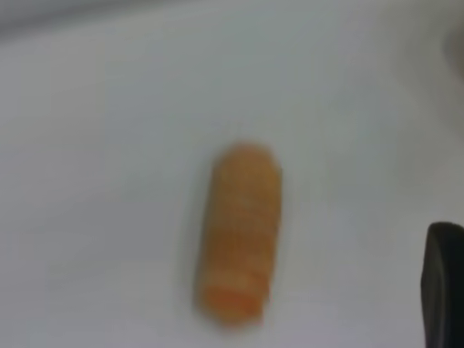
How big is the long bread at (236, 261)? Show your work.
True span ≈ 15.2 cm
Endpoints: (227, 325), (253, 144)
Apparent span = √((253 − 227)² + (325 − 144)²) = 183 px
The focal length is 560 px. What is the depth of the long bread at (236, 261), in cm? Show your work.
Depth = focal length × true span ÷ apparent span = 560 × 15.2 ÷ 183 = 46.5 cm
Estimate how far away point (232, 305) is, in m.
0.405
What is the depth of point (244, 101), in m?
0.554
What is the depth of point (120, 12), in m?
0.619
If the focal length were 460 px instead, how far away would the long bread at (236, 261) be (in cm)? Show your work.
Depth = focal length × true span ÷ apparent span = 460 × 15.2 ÷ 183 = 38.2 cm
